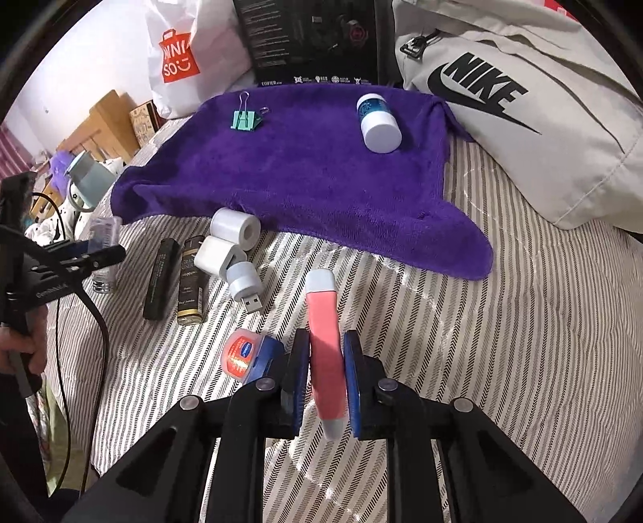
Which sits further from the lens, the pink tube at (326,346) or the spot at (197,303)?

spot at (197,303)

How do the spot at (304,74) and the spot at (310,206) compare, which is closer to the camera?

spot at (310,206)

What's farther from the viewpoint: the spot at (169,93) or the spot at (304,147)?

spot at (169,93)

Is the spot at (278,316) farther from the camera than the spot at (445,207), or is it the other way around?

spot at (278,316)

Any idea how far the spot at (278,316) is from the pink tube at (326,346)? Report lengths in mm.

64

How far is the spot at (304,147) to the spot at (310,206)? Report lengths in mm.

120

